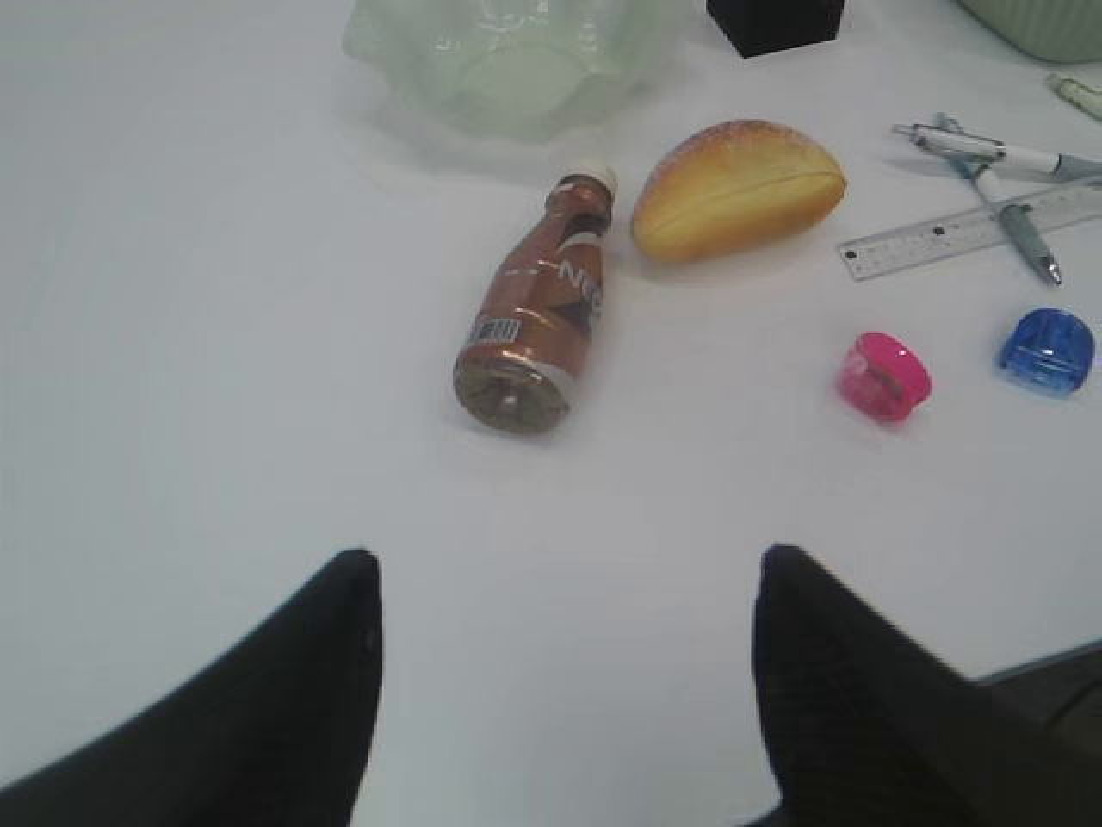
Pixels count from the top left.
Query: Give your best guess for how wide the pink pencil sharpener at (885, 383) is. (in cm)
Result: I'd estimate 3.8 centimetres.
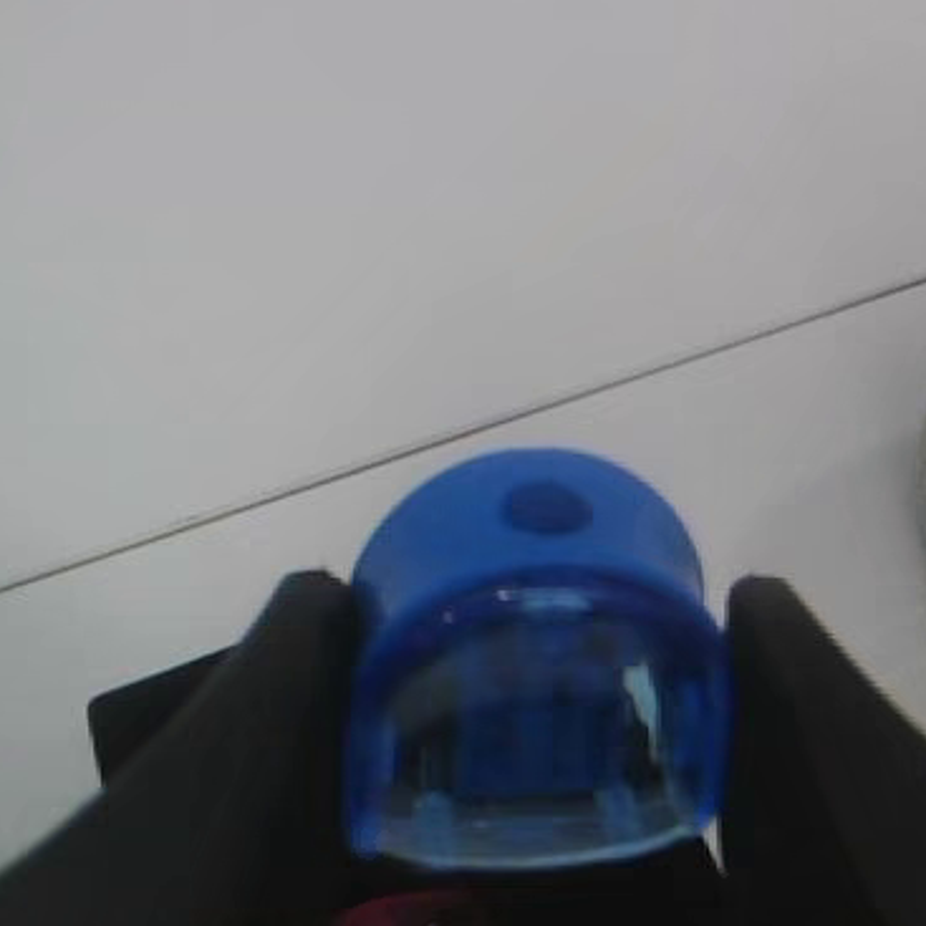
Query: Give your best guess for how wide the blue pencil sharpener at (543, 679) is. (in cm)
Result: I'd estimate 3.1 centimetres.
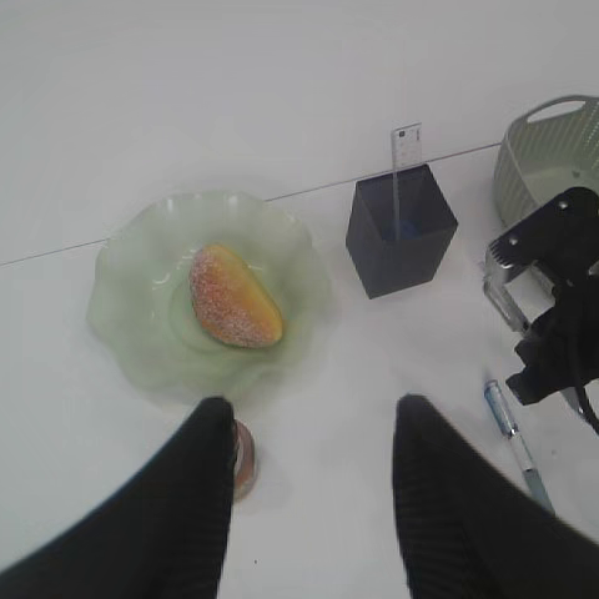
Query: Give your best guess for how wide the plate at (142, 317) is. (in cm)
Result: I'd estimate 21.5 centimetres.
